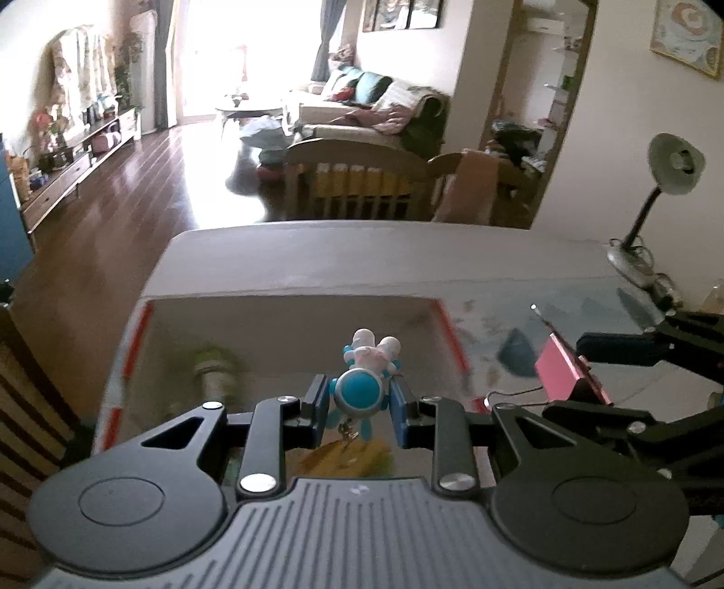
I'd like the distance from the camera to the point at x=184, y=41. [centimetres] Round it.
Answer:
305 centimeters
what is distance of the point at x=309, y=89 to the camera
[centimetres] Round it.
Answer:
385 centimeters
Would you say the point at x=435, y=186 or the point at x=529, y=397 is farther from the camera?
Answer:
The point at x=435, y=186
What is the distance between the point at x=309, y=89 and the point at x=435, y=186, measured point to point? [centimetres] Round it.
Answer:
381 centimeters
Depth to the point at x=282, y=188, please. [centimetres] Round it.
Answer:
243 centimeters
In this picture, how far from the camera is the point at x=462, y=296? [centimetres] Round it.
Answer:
51 centimeters
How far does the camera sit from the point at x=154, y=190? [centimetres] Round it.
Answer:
233 centimeters
